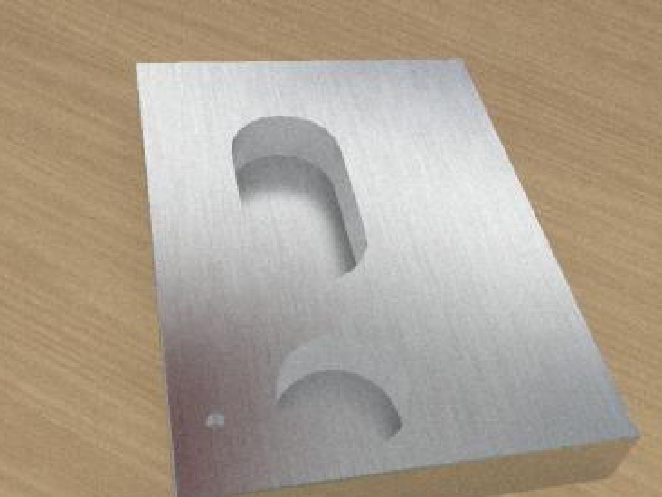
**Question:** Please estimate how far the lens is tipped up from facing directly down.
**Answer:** 43 degrees.

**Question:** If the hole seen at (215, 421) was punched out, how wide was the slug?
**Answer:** 0.2 in.

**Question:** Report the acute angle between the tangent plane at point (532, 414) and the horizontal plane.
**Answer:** 0 degrees.

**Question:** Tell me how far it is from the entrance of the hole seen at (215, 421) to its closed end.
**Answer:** 0.2 in.

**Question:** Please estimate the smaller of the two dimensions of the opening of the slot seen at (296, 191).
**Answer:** 1.6 in.

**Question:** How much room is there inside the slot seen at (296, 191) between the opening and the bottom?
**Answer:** 0.8 in.

